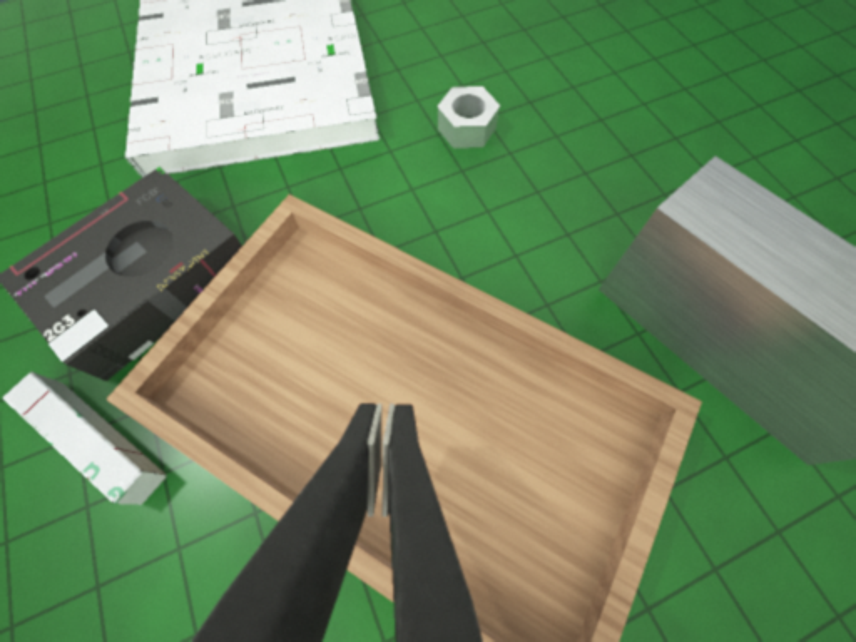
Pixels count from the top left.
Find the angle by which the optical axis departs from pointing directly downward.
Approximately 24 deg.

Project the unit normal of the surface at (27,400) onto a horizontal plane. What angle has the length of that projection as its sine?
Approximately 0 deg.

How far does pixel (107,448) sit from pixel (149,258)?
Approximately 0.091 metres.

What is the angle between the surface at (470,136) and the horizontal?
Approximately 90 deg.

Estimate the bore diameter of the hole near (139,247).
Approximately 0.032 metres.

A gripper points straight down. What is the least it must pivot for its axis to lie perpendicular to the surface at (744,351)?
Approximately 90 deg.

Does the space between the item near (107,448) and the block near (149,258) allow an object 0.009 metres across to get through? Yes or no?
Yes.

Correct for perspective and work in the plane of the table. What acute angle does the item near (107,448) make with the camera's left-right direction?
Approximately 35 deg.

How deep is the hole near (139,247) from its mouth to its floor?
Approximately 0.006 metres.

